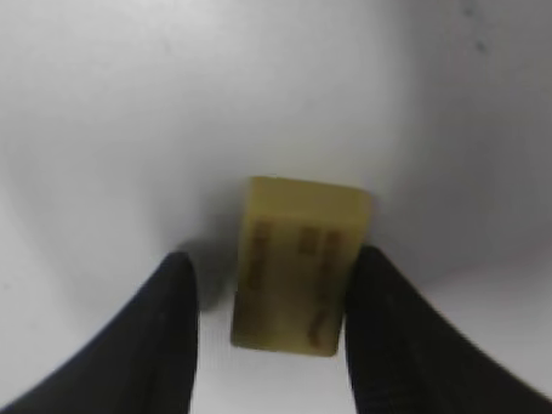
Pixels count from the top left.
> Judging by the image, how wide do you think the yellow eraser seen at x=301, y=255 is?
Approx. 20 mm.
